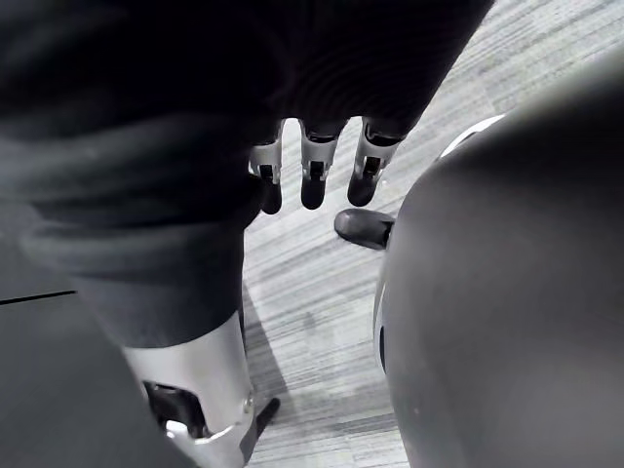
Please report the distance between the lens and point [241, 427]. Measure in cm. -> 8.6 centimetres
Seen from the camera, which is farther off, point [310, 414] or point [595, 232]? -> point [310, 414]
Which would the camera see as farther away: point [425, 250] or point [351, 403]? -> point [351, 403]
